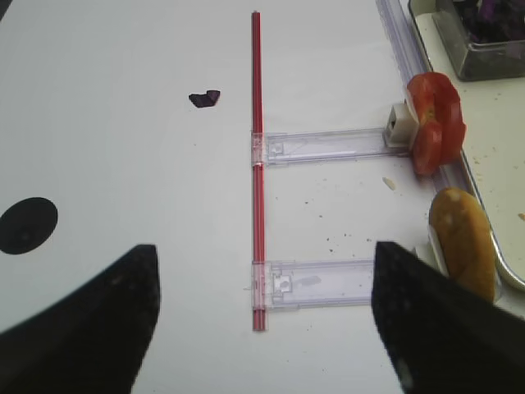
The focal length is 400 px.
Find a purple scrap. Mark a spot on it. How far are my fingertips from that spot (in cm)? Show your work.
Where the fingertips would meet: pixel (266, 270), depth ≈ 12.1 cm
Purple scrap: pixel (205, 98), depth ≈ 45.4 cm
Forward = object depth − fingertip depth = 45.4 − 12.1 = 33.3 cm
Right of the fingertips ≈ -6.6 cm
Down from the fingertips ≈ -11.7 cm
Straight-line distance = √(forward² + right² + down²) = √(33.3² + (-6.6)² + (-11.7)²) = 35.9 cm
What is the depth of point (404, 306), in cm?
9.7
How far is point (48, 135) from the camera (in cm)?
44.6
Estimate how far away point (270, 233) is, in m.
0.357
